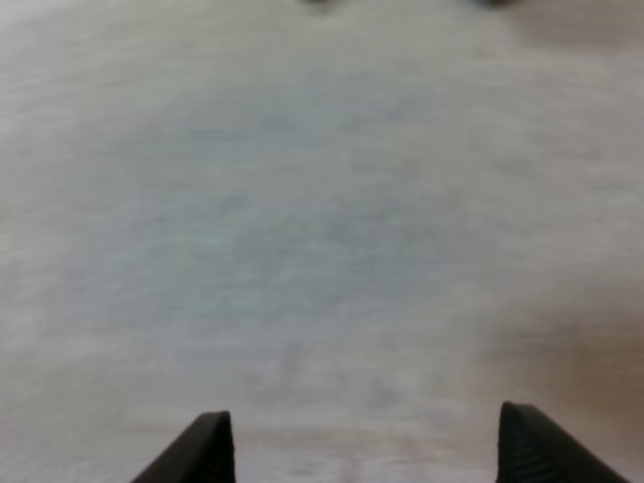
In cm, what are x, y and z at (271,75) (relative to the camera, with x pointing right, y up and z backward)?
(-3.5, 10.7, -37.4)

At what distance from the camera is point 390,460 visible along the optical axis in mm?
291

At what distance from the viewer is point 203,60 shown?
398 millimetres

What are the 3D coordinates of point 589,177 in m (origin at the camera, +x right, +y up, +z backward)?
(0.121, 0.034, -0.288)

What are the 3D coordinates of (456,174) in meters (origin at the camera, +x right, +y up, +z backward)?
(0.065, 0.039, -0.313)

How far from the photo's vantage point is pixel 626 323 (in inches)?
10.53

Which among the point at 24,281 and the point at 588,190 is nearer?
the point at 588,190

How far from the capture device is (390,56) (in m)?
0.345

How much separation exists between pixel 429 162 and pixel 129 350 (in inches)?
8.06

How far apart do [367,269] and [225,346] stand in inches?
3.59

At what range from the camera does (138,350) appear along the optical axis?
0.362 m

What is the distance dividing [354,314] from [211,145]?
0.474ft

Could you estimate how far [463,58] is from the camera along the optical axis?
0.328 meters

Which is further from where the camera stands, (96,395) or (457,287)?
(96,395)

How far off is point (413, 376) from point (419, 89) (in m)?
0.154

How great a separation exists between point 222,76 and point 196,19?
52mm

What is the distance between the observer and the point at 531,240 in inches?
11.45

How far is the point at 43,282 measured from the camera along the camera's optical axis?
0.404 m

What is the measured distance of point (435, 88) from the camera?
0.330m

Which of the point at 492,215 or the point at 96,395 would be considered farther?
the point at 96,395

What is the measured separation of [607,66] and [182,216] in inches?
9.65
